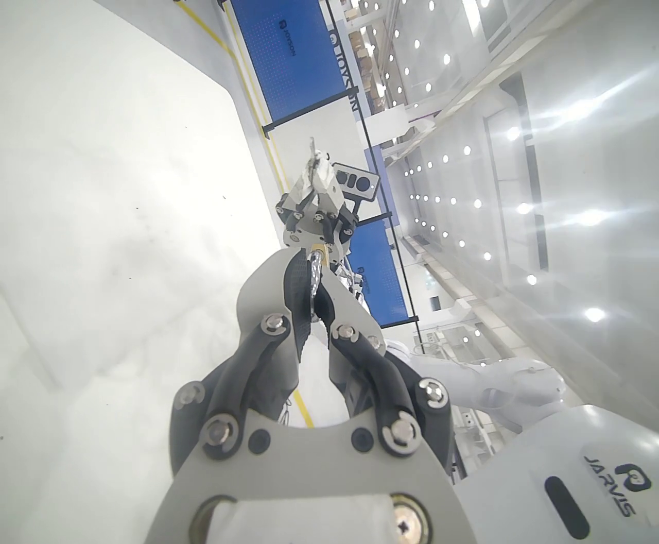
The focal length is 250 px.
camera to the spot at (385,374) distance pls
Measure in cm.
7.5 cm

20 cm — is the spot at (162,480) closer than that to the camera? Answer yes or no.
no

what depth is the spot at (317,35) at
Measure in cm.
229.5 cm

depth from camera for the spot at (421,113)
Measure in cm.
535.1 cm

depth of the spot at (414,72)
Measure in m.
5.706 m

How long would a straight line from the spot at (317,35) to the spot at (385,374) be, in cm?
323.5 cm

